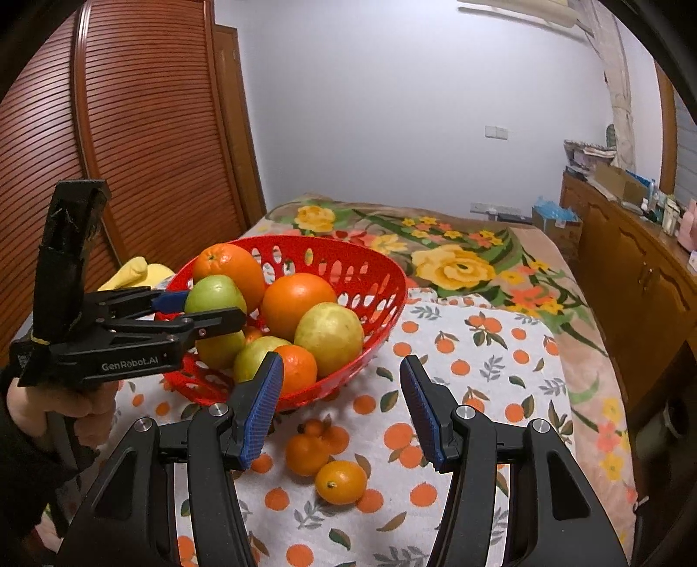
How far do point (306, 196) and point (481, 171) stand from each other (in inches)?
51.26

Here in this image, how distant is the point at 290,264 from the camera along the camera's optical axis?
34.1 centimetres

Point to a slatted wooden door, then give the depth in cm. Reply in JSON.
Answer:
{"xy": [144, 131], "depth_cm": 66.1}

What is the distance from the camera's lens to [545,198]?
5.095 feet

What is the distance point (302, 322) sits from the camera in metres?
0.220

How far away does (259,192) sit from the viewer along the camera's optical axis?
225.4cm

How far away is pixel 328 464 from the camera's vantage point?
15.9 centimetres

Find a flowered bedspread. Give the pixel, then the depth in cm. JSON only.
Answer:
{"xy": [462, 266], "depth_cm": 88.9}

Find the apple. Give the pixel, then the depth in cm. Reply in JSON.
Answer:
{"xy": [214, 294], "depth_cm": 18.4}

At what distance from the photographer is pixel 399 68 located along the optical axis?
1.386 metres

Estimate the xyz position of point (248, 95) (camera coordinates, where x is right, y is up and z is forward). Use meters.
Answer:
(-0.816, 1.682, 1.782)

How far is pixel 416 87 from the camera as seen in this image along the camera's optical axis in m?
1.442

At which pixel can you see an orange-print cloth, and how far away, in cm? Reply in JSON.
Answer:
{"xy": [479, 349], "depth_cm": 26.2}

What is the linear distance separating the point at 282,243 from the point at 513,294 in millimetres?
736

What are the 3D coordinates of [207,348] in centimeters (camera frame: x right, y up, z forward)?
(-12.2, -5.4, 21.7)

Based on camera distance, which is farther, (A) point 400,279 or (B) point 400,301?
(A) point 400,279

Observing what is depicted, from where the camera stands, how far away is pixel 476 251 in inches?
37.88

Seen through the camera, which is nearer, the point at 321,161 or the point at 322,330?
the point at 322,330

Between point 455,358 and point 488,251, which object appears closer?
point 455,358

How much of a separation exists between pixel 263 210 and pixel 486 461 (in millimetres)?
2531

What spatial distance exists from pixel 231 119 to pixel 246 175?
0.962 meters
